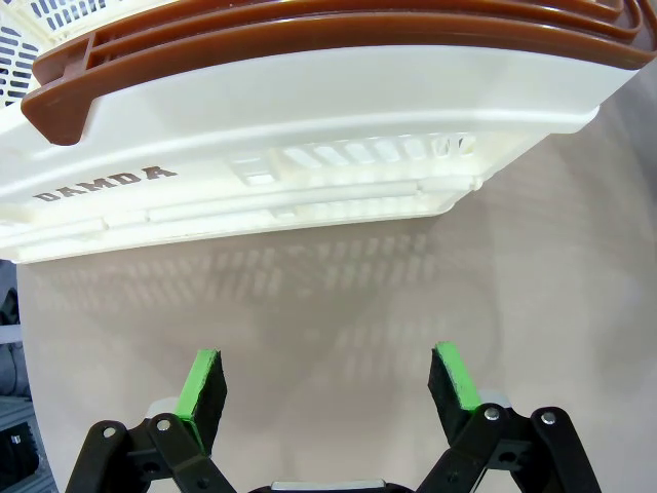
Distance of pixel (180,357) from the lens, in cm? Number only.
25.1
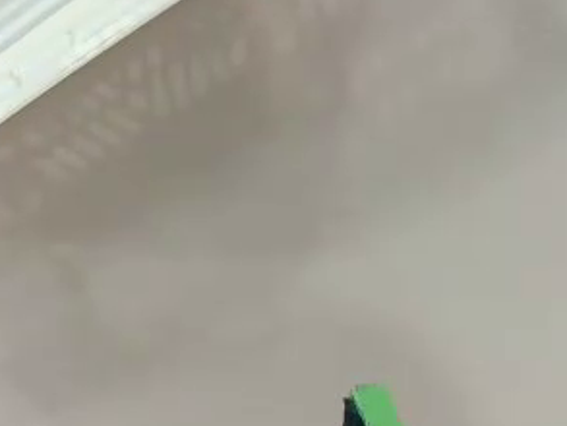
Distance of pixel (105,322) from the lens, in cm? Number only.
36.4
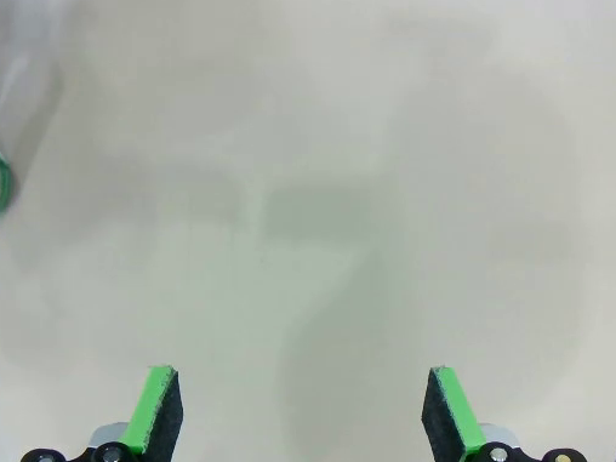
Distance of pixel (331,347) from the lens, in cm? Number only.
28.0
